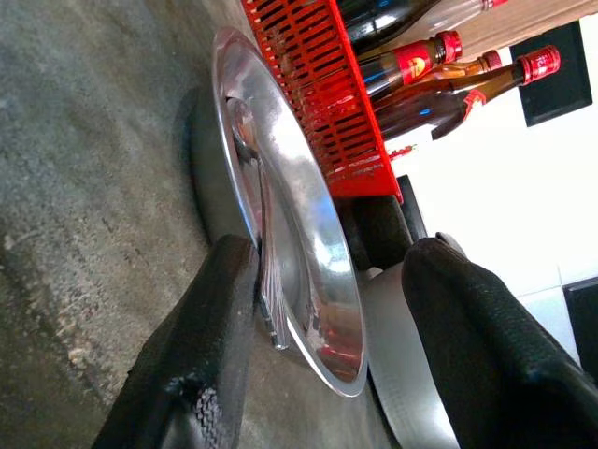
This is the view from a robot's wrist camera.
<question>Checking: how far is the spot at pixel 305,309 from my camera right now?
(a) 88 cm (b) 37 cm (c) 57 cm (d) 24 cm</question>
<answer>d</answer>
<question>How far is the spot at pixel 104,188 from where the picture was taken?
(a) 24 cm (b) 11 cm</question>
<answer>b</answer>
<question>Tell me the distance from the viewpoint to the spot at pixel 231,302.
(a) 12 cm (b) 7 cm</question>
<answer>b</answer>
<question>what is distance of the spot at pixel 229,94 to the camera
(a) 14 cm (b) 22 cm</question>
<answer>b</answer>
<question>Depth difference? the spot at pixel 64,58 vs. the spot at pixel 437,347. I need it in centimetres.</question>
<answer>3 cm.</answer>
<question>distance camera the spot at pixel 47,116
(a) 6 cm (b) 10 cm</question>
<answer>b</answer>
